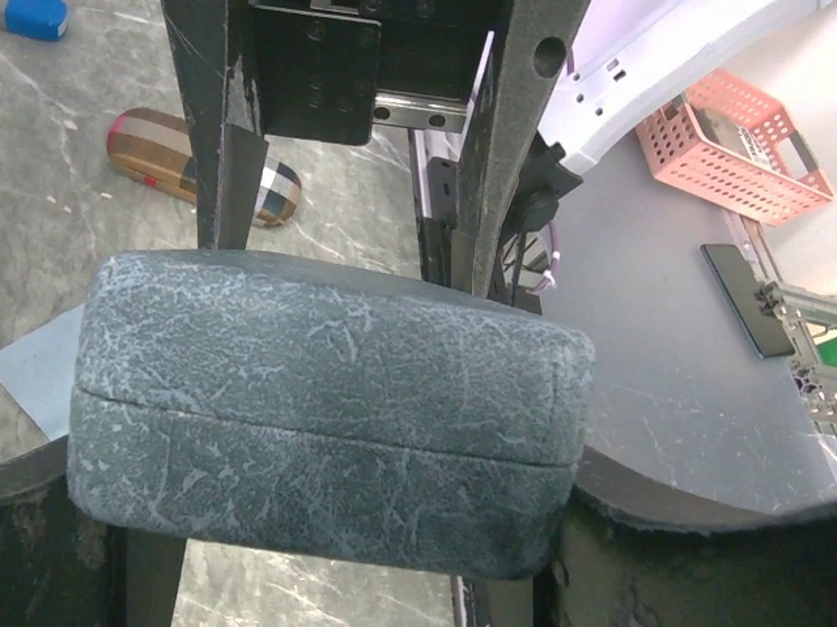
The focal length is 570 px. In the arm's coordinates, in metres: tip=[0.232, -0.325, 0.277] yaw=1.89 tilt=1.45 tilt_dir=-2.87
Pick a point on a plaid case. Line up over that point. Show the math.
Plaid case: at (148, 133)
Spot straight below the gripper: (201, 544)
Error right in the image ~ -0.093 m
Error up in the image ~ 0.292 m
Image right, in the arm's axes = (cos(yaw), sin(yaw)) = (cos(1.89), sin(1.89)) = (-0.314, 0.949)
Image up, in the arm's axes = (-sin(yaw), cos(yaw)) = (-0.949, -0.314)
Move = error right * image right + error up * image up = -0.093 * (-0.314, 0.949) + 0.292 * (-0.949, -0.314) = (-0.248, -0.180) m
Goal = tip + move = (0.232, -0.325) + (-0.248, -0.180) = (-0.016, -0.505) m
Length of the move = sqrt((-0.248)**2 + (-0.180)**2) = 0.306 m
Lined up already (within 0.02 m)? 0.306 >= 0.02, so no
